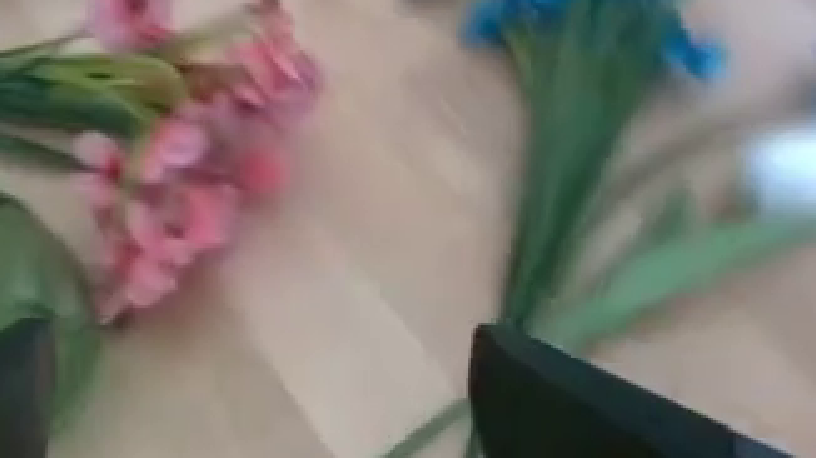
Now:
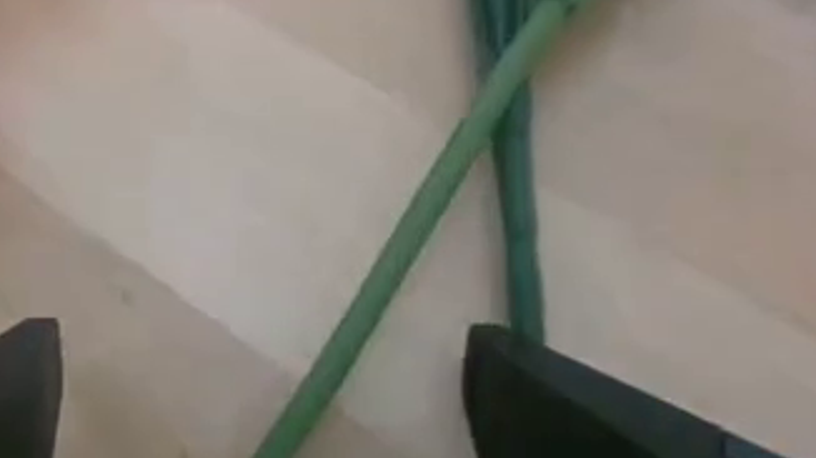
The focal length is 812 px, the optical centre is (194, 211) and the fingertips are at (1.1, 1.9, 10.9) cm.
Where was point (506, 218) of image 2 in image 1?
[466, 455]
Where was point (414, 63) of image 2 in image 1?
[453, 352]
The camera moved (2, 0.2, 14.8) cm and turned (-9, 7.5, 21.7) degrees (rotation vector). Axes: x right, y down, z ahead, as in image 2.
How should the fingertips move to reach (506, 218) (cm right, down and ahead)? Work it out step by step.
Match in image 1: (466, 455)
Lens distortion: small
Without the rotation = (466, 455) rotated by (9, -7.5, -21.7) degrees = (392, 227)
Shift in x = 392 - 506 = -114 px
Pixels from centre = 392 - 194 = 198 px
Depth = (focal length * move right - pixels from centre * move ahead) / shift = (812 * 2 - 198 * 14.8) / (-114) = (1624 - 2930.4) / (-114) = -1306.4 / (-114) = 11.5 cm
Right of the camera = (x - centre x) * depth / focal length = (506 - 194) * 11.5 / 812 = 4.4 cm
Down from the camera = (y - centre y) * depth / focal length = (218 - 211) * 11.5 / 812 = 0.1 cm
From the fingertips = (right, down, depth) - fingertips = (4.4, 0.1, 11.5) - (1.1, 1.9, 10.9) = (3.3, -1.8, 0.6) cm
Between the fingers? maybe
